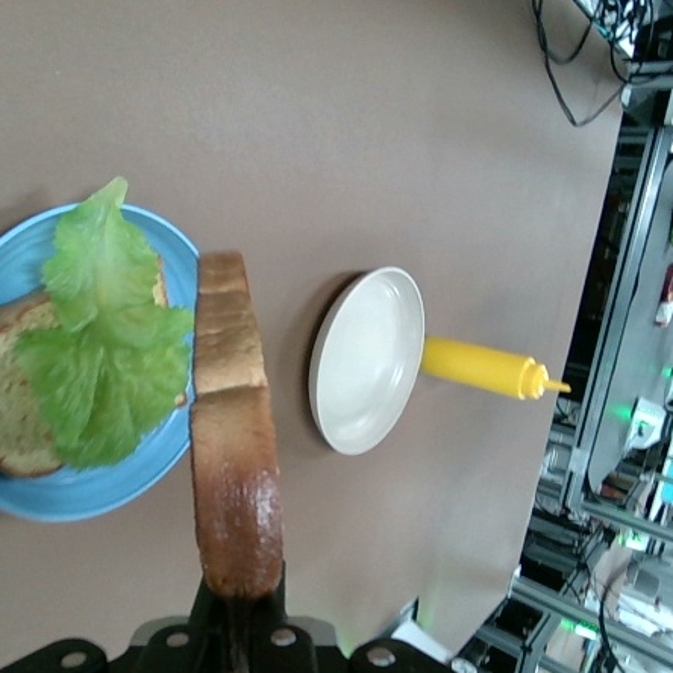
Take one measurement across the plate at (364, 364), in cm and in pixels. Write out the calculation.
Physical size ~ 19.8 cm
Opposite edges: (335, 449), (395, 269)
Size in pixels = sqrt((395 - 335)**2 + (449 - 269)**2) = 190 px
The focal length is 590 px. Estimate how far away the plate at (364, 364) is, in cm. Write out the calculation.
Depth = focal length * physical size / size in pixels = 590 * 19.8 / 190 = 61.5 cm
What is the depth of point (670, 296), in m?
2.277
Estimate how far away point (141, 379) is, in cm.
38.3
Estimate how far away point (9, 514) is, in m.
0.369
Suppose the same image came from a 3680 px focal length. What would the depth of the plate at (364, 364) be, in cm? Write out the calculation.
Depth = focal length * physical size / size in pixels = 3680 * 19.8 / 190 = 383.5 cm
